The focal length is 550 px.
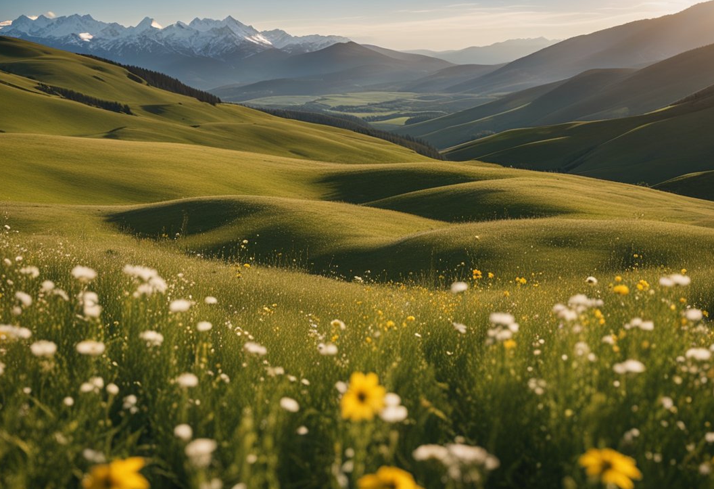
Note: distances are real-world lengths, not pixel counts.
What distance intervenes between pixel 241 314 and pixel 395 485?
10.7 m

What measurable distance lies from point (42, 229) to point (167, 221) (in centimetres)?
789

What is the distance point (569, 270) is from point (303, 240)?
1524 cm

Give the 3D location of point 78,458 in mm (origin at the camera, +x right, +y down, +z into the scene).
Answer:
(-2292, 1760, 4448)

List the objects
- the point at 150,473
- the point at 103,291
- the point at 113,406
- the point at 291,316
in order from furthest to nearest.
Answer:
the point at 291,316
the point at 103,291
the point at 113,406
the point at 150,473

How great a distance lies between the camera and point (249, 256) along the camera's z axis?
3052 cm

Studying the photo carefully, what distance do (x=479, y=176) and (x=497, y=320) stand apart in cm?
6087

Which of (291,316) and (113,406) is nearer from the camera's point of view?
(113,406)

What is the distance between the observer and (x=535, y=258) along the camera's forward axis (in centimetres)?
2697

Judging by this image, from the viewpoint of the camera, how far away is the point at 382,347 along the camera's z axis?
22.7 ft

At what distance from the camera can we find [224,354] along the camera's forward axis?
732 centimetres

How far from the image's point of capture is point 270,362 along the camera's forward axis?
718cm

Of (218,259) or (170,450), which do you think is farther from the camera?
(218,259)

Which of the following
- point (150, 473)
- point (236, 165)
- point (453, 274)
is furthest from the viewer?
point (236, 165)

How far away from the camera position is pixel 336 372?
21.1 ft

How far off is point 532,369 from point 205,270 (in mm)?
15857

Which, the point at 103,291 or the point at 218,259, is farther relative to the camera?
the point at 218,259

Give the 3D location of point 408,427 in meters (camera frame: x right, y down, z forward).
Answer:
(0.48, 1.71, 5.15)

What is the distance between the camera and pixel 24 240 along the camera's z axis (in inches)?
714

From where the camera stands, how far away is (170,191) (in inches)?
2252

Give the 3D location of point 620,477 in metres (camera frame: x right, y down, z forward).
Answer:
(1.38, 1.22, 2.90)

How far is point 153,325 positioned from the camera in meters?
6.88

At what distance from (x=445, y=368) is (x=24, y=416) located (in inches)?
188
